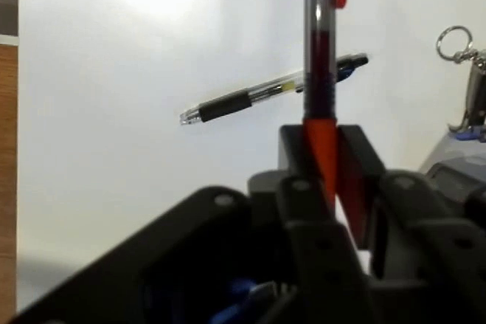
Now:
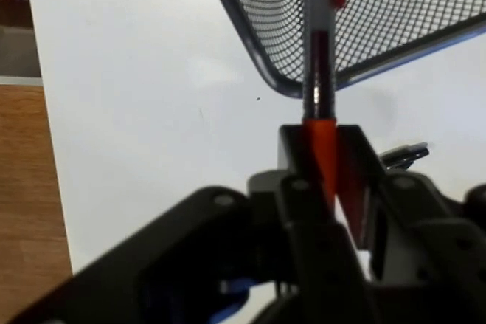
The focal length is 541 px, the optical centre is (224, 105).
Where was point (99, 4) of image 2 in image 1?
out of view
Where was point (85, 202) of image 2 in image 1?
[43, 100]
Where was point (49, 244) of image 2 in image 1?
out of view
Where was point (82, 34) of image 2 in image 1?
out of view
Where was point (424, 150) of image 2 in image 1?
[364, 60]
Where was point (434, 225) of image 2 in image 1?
on the gripper
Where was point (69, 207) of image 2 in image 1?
[25, 104]
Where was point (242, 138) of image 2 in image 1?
[203, 37]
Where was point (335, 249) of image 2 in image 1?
on the gripper
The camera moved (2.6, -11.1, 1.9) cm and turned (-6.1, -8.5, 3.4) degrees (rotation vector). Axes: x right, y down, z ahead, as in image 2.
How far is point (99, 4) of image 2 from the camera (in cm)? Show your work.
Same point in image 1: out of view, so can't triangulate
Estimated depth ≈ 30.7 cm
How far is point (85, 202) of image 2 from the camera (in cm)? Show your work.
Same point in image 1: (43, 100)
Lens distortion: small
Corrected for the turn = (43, 100) rotated by (6.1, 8.5, -3.4) degrees = (126, 51)
Disparity in y = 51 - 202 = -151 px
Pixels from centre = 51 - 105 = -54 px
Depth = (focal length × move down - pixels from centre × move ahead) / disparity = (541 × (-11.1) - (-54) × 1.9) / (-151) = (-6005.1 - (-102.6)) / (-151) = -5902.5 / (-151) = 39.1 cm
